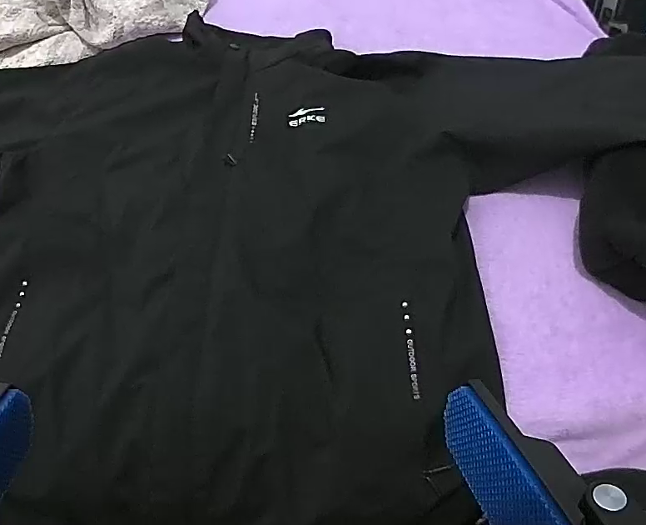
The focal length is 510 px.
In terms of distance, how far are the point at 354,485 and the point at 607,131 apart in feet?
1.377

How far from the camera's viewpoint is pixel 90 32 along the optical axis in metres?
0.737

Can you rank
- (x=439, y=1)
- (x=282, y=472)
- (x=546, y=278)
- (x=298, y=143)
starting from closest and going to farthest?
(x=282, y=472) → (x=546, y=278) → (x=298, y=143) → (x=439, y=1)

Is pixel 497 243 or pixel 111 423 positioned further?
pixel 497 243

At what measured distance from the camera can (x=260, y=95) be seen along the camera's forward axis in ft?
2.127

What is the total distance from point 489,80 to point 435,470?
0.478m

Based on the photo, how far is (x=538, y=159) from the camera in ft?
1.734

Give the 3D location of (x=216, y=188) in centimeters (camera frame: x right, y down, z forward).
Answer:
(-11.6, -8.1, 55.1)

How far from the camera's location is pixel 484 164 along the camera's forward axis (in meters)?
0.558

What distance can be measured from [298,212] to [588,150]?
12.58 inches

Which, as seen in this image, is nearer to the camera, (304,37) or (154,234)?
(154,234)

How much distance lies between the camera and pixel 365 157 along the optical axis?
576 millimetres

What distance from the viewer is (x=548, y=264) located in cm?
50.0

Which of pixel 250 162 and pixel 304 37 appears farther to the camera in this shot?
pixel 304 37

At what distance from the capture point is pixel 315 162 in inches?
22.60

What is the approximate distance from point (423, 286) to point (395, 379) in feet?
0.313

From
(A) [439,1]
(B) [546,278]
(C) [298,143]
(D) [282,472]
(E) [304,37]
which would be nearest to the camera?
(D) [282,472]

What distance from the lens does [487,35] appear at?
2.544 feet

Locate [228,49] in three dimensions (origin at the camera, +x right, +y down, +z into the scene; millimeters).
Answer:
(-131, -313, 700)

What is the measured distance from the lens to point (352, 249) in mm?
501

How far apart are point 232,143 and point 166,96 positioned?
0.132 meters

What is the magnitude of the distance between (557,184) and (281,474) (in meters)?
0.440

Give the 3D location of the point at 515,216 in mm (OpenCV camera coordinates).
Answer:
(215, -49, 539)
